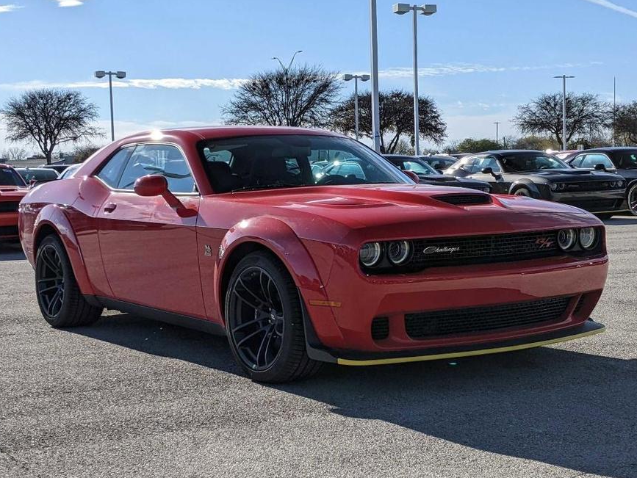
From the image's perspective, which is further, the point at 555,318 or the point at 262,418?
the point at 555,318

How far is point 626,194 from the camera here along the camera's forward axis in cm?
1797

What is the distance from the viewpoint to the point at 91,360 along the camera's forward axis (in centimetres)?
556

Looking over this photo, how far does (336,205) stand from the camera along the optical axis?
4711 mm

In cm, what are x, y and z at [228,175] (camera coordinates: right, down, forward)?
(-52, -37, 555)

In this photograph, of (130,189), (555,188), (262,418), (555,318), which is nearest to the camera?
(262,418)

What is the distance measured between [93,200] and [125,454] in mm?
2960

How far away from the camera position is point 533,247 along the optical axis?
476 centimetres

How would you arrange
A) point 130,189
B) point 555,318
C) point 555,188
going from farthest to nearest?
point 555,188 > point 130,189 > point 555,318

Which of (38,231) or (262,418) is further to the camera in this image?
(38,231)

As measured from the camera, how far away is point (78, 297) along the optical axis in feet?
21.7

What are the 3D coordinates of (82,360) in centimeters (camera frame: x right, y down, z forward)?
(-139, 71, 558)

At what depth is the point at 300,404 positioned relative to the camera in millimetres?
4413

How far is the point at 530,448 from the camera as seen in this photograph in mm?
3674

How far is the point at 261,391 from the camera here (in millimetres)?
4659

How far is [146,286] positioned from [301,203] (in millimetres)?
1390

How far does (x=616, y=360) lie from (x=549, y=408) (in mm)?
1143

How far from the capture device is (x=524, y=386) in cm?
465

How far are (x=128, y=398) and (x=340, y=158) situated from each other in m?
2.20

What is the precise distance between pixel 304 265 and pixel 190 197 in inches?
49.2

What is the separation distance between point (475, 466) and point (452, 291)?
112 cm

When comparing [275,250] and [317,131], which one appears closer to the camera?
[275,250]

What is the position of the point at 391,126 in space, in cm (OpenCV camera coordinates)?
(549, -849, 7170)
